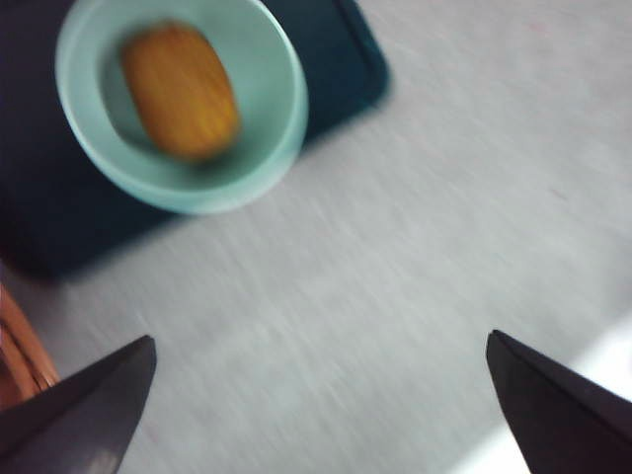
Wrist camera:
### Length of the straight line joining the bowl at (278,148) and the yellow-brown fruit at (180,91)?
6.2 cm

### Does the yellow-brown fruit at (180,91) fit in 7 cm of space side to side?
Yes

### Camera-to-bowl at (278,148) range?
26.1 cm

### What's the z-distance of the yellow-brown fruit at (180,91) from the camera?
25.0 cm

### wondering how long the yellow-brown fruit at (180,91) is
7.9 cm

